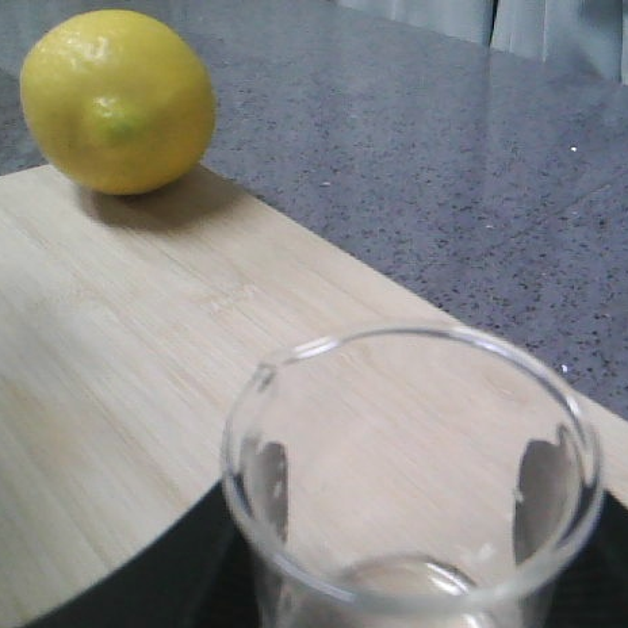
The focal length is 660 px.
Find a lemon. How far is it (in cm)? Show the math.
Position in the image: (118, 100)
Opposite edges: (37, 141), (199, 60)
Size in the image = √((199 − 37)² + (141 − 60)²) = 181 px
Real size ≈ 6.2 cm
Distance from the camera = focal length × real size / size in the image = 660 × 6.2 / 181 = 22.6 cm
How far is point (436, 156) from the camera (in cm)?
36.2
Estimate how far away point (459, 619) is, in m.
0.072
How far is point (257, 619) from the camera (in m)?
0.095
